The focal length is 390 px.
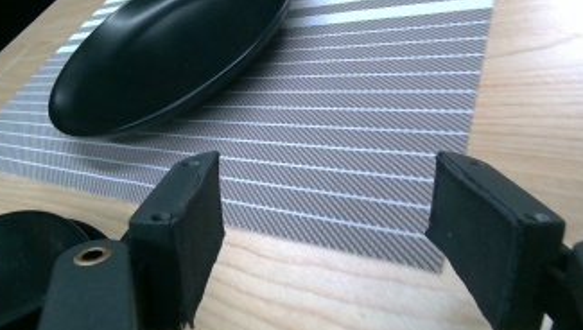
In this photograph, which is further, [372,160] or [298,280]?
[372,160]

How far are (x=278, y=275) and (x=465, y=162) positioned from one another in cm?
9.9

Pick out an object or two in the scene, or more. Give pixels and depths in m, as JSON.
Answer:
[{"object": "grey striped placemat", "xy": [382, 94], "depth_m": 0.202}]

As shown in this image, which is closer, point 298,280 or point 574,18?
point 298,280

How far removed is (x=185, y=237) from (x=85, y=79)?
0.979ft

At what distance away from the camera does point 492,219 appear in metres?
0.075

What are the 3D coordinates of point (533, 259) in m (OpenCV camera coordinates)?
(0.043, 0.017, 0.069)

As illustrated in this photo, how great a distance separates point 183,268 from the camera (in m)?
0.074

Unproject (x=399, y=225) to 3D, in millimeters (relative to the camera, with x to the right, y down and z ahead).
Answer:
(43, 24, 156)

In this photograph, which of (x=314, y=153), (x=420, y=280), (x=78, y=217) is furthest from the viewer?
(x=78, y=217)

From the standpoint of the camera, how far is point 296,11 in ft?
0.941

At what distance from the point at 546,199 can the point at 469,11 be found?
0.405 ft

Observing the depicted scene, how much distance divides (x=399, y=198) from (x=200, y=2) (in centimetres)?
27.1

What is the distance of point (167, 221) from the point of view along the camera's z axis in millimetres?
70

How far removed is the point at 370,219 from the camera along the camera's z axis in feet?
0.536

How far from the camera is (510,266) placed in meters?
0.071

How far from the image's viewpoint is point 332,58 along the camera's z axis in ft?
0.777

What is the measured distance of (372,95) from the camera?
20.4 cm
